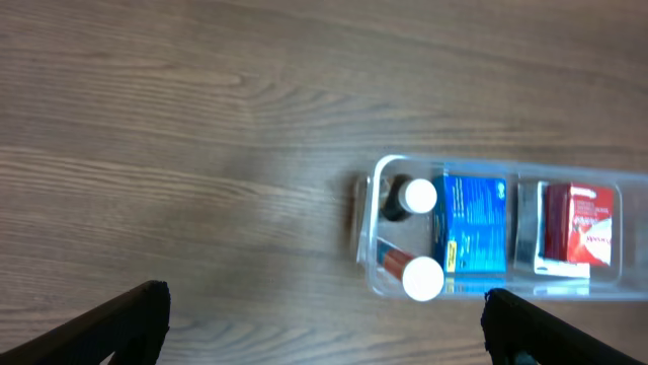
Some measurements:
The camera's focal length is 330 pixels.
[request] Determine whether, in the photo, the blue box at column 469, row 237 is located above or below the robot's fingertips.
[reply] The blue box at column 469, row 237 appears above the robot's fingertips in the photo.
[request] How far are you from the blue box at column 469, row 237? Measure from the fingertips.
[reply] 32.5 cm.
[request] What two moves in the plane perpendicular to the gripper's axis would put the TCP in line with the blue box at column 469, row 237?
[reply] The in-plane displacement from the gripper axis to the blue box at column 469, row 237 amounts to 16.4 cm to the right and 14.8 cm down.
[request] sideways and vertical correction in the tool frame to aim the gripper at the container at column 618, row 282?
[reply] Shift 33.5 cm to the right and 19.3 cm down.
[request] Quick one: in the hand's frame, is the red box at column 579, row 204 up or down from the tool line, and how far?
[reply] The up/down move of the end effector in its own frame that lines it up with the red box at column 579, row 204 is 10.3 cm down.
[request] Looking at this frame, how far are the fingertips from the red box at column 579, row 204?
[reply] The red box at column 579, row 204 is 37.7 cm away.
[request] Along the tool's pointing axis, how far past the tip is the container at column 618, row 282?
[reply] That'd be 21.5 cm.
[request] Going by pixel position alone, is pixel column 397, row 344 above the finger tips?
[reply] No.
